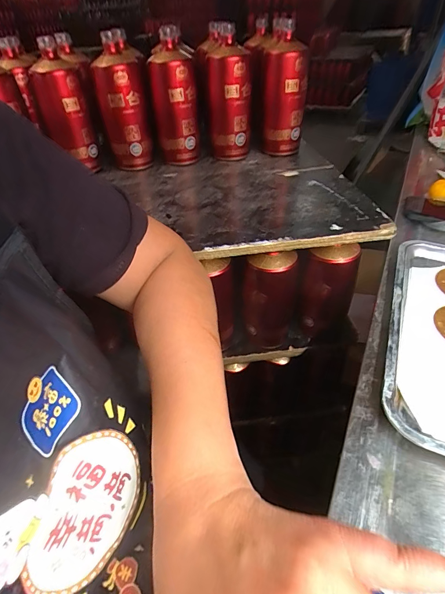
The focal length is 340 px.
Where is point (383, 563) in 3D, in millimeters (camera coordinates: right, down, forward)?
(69, 114, 146)

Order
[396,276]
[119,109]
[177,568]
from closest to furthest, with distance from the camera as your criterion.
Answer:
[177,568] → [396,276] → [119,109]

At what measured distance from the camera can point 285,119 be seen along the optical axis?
2.192ft

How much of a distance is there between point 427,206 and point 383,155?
0.712 m

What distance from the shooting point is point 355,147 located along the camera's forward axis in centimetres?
240.4

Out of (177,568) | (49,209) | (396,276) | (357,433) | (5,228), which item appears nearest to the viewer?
(177,568)

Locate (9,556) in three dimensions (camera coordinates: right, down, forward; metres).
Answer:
(-0.099, 0.121, 0.158)

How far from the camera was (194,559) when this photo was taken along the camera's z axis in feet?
0.502

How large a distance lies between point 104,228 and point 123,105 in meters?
0.446

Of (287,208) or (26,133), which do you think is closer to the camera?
(26,133)

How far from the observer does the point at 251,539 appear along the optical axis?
15.3cm

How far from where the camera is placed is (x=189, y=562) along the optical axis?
6.05 inches

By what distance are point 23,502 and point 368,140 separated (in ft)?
8.930

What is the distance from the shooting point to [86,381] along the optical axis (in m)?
0.208

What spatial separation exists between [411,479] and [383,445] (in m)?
0.032

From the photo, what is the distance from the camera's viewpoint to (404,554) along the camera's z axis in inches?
5.80

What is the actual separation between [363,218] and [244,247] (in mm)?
180

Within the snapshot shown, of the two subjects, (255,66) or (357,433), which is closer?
(357,433)

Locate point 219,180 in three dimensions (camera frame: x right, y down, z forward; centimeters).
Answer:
(-0.5, -21.1, 61.7)

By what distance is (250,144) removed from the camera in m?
0.796

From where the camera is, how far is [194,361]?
0.801 ft

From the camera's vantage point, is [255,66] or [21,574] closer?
[21,574]

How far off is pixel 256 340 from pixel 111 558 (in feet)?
1.288
